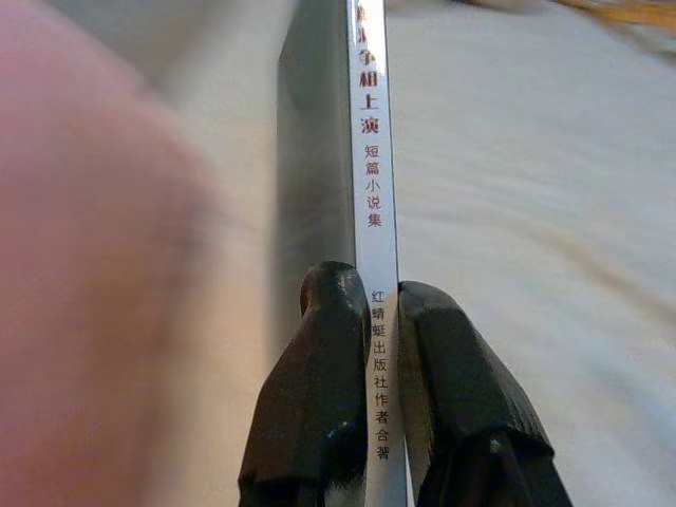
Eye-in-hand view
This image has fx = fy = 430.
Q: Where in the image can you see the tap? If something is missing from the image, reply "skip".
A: skip
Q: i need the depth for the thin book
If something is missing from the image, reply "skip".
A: 97mm
